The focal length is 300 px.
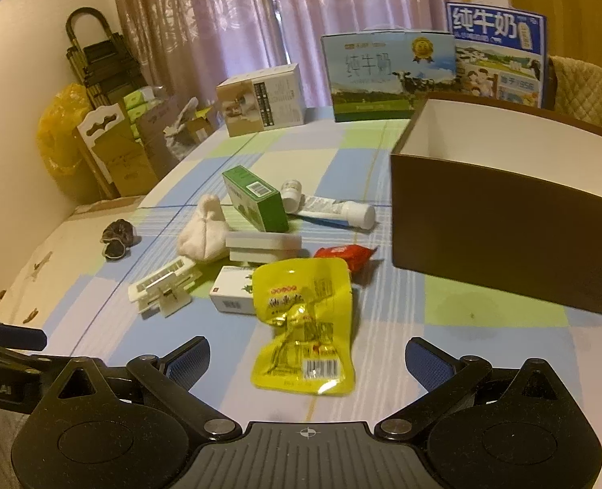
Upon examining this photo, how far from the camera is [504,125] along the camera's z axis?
1.094 ft

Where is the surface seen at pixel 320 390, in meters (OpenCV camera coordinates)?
(0.014, 0.107, 0.205)

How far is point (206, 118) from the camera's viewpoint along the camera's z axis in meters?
1.107

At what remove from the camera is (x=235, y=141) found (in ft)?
2.147

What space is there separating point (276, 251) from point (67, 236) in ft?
4.826

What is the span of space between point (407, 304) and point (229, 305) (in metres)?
0.164

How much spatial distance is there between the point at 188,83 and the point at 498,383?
78.69 inches

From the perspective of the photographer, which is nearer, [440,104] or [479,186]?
[479,186]

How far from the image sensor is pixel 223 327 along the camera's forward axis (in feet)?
0.887

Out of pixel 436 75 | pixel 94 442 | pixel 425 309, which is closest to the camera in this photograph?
pixel 94 442

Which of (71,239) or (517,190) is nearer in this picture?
(517,190)

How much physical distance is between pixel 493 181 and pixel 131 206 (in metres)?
1.354

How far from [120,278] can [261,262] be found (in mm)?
229

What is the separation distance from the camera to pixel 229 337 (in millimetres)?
260

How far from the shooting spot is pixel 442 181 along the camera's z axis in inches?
8.10

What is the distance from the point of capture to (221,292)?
270mm

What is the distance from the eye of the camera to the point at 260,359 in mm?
229

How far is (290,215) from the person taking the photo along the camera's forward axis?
39.4 cm

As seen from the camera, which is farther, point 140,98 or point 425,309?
point 140,98

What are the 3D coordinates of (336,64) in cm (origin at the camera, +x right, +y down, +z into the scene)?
(7.0, -37.6, 54.4)

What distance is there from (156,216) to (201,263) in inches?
7.71

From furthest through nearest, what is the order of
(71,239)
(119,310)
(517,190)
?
(71,239)
(119,310)
(517,190)

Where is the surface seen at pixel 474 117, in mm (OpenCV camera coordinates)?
(245, -187, 352)
